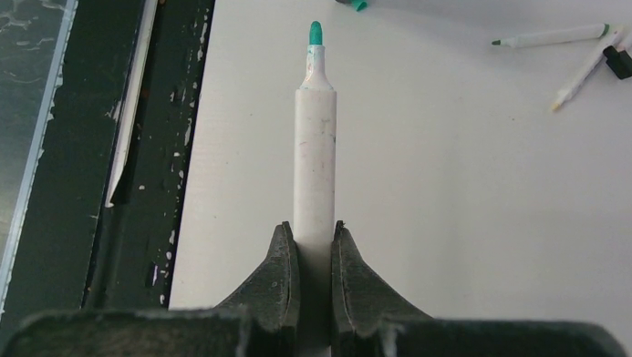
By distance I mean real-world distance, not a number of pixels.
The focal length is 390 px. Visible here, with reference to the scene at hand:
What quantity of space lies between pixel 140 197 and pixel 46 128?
0.101 m

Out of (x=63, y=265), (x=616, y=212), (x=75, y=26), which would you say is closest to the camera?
(x=63, y=265)

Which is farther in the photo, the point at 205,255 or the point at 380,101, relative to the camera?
the point at 380,101

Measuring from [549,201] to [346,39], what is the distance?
227 millimetres

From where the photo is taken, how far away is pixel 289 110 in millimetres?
343

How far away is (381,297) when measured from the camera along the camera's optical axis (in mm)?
83

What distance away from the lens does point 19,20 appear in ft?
1.166

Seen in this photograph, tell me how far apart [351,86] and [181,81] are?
5.84 inches

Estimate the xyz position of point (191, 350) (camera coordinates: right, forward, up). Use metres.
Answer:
(-0.010, 0.033, -0.014)

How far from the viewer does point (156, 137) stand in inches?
13.08

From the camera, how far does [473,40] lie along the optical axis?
1.198ft

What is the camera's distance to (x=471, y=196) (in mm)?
327

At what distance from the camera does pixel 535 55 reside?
0.362m

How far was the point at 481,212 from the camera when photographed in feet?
1.060

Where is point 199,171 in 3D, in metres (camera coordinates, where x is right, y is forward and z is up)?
(-0.097, 0.327, 0.006)

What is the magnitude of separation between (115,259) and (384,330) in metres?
0.320

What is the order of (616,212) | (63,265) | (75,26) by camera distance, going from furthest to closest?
(75,26) → (616,212) → (63,265)

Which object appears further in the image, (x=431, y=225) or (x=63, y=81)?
(x=63, y=81)

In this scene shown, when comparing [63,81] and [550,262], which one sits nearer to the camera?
[550,262]

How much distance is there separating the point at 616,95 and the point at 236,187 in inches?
13.83

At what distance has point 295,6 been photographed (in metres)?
0.370

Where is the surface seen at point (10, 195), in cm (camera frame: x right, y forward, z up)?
(-24.5, 31.5, -1.4)

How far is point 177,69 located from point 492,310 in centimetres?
33.2
